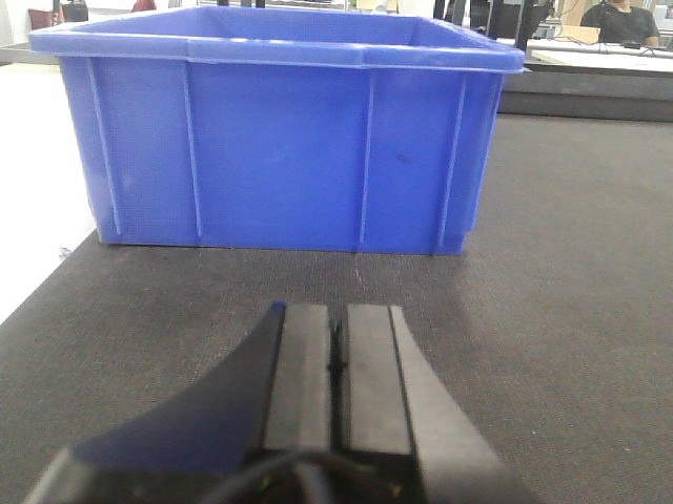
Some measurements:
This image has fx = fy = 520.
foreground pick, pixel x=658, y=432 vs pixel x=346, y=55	Pixel x=658, y=432.
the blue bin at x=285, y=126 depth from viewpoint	39.0 cm.
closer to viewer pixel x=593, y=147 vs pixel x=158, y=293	Pixel x=158, y=293.
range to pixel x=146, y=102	37.6 cm.
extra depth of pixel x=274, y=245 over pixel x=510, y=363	11.5 cm.
